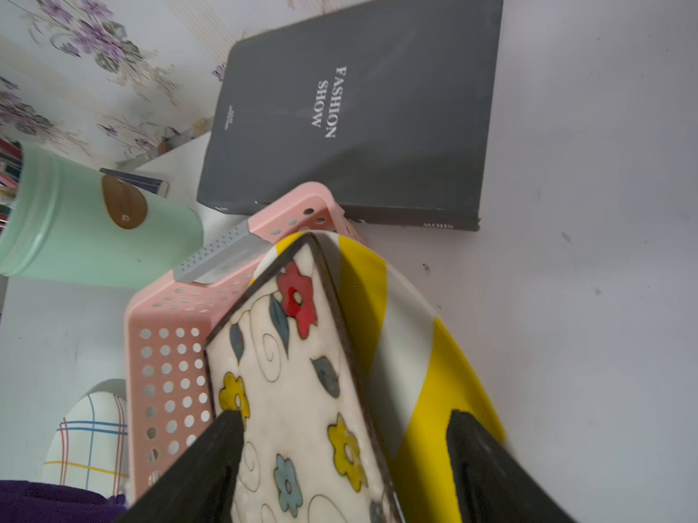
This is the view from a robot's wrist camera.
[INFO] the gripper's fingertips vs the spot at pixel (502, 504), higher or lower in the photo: higher
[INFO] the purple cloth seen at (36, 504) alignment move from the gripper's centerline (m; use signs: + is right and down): [-0.215, 0.148]
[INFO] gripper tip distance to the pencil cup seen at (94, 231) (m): 0.279
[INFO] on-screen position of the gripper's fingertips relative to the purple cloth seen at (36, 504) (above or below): above
